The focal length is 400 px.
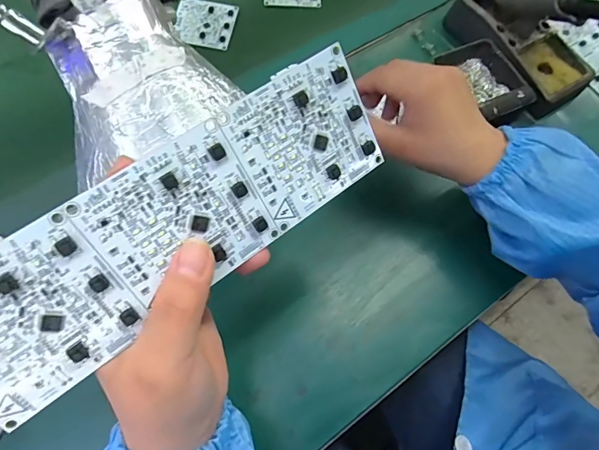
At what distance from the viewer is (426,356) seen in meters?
0.351

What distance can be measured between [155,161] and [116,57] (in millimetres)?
114

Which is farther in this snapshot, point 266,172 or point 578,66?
point 578,66

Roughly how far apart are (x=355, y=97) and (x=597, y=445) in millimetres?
444

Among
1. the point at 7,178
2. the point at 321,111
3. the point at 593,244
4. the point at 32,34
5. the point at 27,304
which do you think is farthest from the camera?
the point at 7,178

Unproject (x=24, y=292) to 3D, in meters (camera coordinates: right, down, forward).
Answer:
(-0.106, 0.026, 0.159)

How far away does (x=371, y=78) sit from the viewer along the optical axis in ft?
1.087

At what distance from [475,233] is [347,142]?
8.82 inches

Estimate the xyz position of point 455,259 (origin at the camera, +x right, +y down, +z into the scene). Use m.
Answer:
(0.153, 0.034, 0.393)

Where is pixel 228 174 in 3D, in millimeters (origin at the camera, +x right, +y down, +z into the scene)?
(-32, -23, 184)

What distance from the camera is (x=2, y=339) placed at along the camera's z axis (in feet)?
0.523

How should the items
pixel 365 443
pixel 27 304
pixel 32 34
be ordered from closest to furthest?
pixel 27 304 → pixel 32 34 → pixel 365 443

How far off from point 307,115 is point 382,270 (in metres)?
0.215

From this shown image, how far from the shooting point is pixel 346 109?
20.3 centimetres

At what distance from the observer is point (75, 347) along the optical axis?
0.171m

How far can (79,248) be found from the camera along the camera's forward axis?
0.164m

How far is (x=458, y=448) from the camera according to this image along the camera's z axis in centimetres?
40.6

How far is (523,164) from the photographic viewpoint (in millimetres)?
304

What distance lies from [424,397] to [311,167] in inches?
17.16

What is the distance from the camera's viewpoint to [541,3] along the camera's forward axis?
0.403m

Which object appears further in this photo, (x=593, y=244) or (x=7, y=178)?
(x=7, y=178)

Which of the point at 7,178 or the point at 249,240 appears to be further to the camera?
the point at 7,178

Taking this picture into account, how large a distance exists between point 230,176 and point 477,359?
44.3cm
